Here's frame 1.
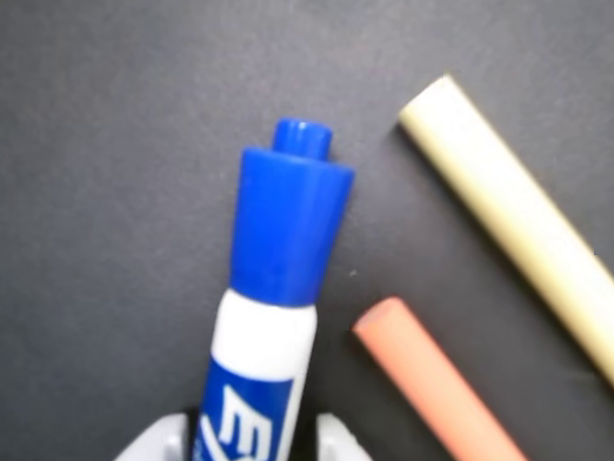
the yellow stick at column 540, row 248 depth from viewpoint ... 6.9 centimetres
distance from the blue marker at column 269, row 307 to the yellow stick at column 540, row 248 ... 4.6 centimetres
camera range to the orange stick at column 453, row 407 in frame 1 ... 7.4 centimetres
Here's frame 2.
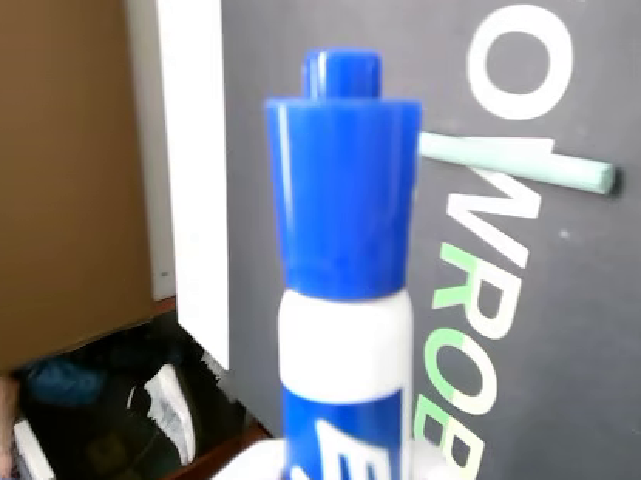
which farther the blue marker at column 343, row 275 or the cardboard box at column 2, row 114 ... The cardboard box
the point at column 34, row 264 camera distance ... 48.8 centimetres
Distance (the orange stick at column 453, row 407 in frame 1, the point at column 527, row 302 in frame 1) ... 2.4 centimetres
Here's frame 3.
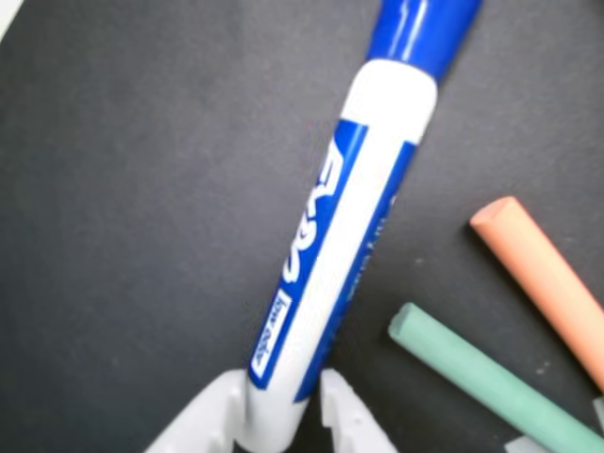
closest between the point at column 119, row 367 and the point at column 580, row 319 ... The point at column 580, row 319
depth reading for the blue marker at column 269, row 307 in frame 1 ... 6.4 centimetres
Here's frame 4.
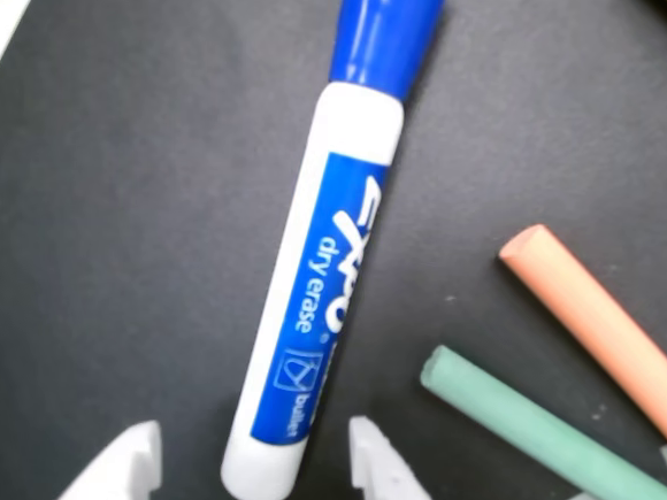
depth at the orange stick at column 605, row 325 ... 7.2 centimetres
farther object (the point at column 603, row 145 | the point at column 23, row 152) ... The point at column 23, row 152
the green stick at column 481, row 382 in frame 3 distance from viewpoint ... 7.1 centimetres
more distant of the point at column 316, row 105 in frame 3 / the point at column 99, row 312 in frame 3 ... The point at column 99, row 312 in frame 3
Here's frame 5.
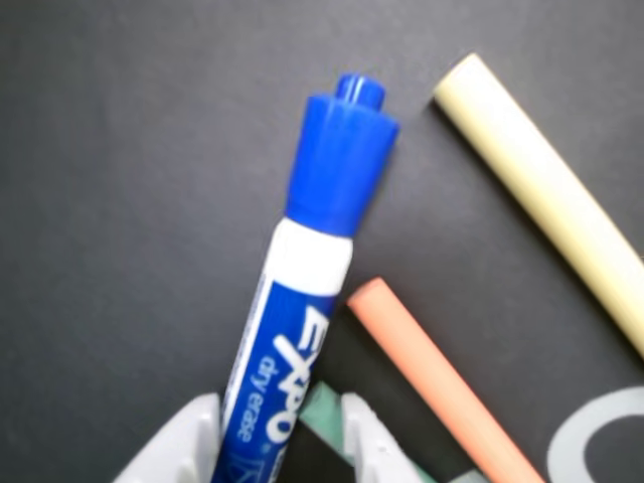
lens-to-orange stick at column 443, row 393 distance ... 7.0 centimetres
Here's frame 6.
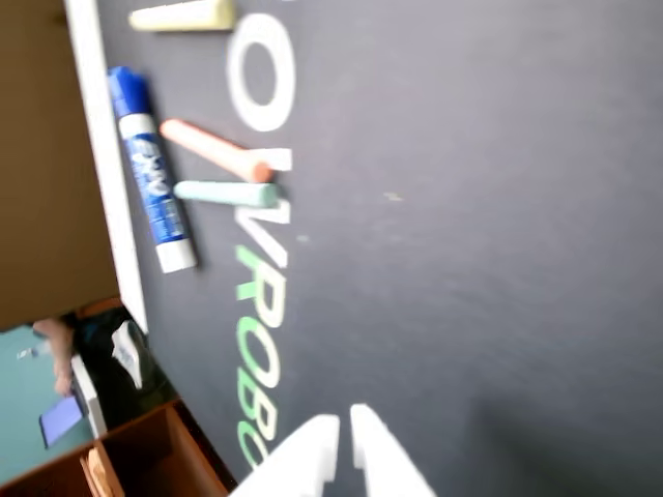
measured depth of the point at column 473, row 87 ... 7.9 centimetres
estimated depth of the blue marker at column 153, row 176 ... 20.7 centimetres
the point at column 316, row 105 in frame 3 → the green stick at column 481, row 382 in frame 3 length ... 7.1 centimetres
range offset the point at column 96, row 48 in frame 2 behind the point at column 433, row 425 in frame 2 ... 18.2 centimetres
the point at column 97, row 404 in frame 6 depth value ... 136.7 centimetres
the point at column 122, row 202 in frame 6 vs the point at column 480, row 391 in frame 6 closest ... The point at column 480, row 391 in frame 6
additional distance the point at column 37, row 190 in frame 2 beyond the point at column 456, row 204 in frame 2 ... 24.8 centimetres
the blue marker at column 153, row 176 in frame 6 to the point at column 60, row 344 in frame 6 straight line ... 152.5 centimetres
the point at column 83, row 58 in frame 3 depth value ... 8.6 centimetres
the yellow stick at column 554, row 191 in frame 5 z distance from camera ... 6.0 centimetres
